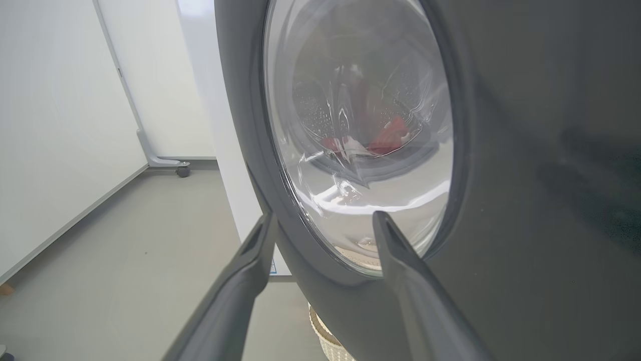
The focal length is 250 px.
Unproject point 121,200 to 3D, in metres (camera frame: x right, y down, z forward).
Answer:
(-0.780, 0.092, 0.960)

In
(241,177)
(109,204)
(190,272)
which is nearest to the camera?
(241,177)

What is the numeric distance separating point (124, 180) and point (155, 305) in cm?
64.4

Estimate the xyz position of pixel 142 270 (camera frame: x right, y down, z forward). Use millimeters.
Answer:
(-472, 250, 652)

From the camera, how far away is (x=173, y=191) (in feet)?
3.312

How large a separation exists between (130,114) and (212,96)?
81.6cm

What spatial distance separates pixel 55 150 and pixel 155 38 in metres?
0.467

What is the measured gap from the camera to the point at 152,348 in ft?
1.557

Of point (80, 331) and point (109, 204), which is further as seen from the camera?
point (109, 204)

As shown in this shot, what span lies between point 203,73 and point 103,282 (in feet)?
2.051

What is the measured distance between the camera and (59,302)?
56.6cm

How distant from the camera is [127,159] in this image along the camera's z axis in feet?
3.174

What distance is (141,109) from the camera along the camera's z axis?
94.4 centimetres

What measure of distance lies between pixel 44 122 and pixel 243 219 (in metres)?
0.702

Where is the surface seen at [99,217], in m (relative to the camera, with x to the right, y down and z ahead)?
(-0.787, 0.144, 0.864)

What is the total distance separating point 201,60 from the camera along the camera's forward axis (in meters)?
0.360

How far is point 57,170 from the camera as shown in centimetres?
72.4

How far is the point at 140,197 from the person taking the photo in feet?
3.200

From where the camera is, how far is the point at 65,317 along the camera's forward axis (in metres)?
0.530

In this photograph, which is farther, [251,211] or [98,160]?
[98,160]

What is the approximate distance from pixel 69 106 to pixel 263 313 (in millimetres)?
856

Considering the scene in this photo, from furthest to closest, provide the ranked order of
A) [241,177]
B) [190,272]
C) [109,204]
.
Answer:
1. [109,204]
2. [190,272]
3. [241,177]
